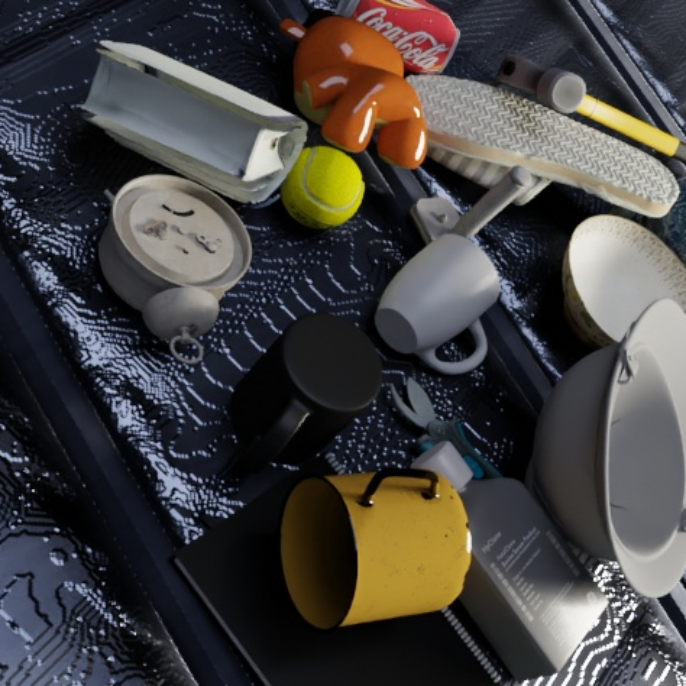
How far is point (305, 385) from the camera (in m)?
0.886
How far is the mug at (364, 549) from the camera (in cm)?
86.9
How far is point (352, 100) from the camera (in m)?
1.069
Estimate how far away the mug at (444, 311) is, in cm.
106.3
